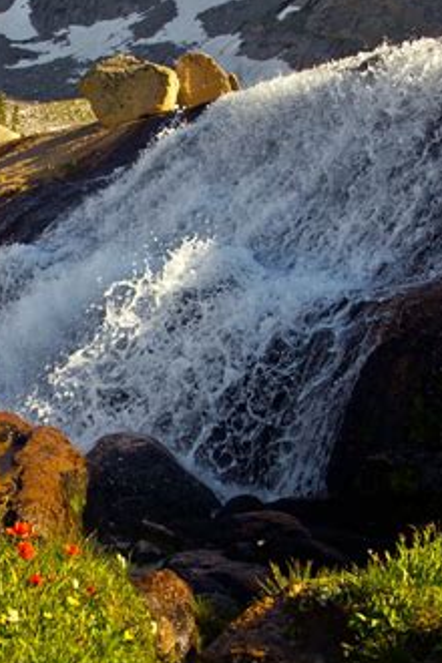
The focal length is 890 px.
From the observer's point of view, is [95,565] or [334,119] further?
[334,119]

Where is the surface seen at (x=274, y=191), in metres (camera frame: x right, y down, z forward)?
(1.23, -3.29, 20.88)

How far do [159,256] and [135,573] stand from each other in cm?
1210

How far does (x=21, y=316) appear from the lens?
20.9 m

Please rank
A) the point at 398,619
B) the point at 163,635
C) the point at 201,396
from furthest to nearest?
the point at 201,396
the point at 163,635
the point at 398,619

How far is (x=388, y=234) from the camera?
1694 cm

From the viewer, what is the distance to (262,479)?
541 inches

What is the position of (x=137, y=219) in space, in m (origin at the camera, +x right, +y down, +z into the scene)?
(-2.27, -3.04, 23.91)

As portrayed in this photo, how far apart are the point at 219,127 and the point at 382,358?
1421 centimetres

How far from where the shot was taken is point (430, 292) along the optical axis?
12786 millimetres

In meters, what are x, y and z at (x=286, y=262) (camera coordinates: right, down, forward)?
(1.29, -1.41, 18.02)

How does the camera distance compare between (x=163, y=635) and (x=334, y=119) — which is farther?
(x=334, y=119)

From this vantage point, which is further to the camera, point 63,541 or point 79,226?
point 79,226

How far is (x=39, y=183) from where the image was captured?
2924 centimetres

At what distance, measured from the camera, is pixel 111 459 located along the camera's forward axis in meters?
12.1

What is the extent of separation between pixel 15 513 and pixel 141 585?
276 centimetres

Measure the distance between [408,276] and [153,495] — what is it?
6.18 metres

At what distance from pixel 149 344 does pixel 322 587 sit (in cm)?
1037

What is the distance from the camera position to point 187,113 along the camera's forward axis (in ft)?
94.4

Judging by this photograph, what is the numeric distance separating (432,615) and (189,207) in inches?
703

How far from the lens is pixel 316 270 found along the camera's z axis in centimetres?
1719

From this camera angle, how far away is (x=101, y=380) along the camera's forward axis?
1653 cm

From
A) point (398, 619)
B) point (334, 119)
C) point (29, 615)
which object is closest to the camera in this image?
point (29, 615)
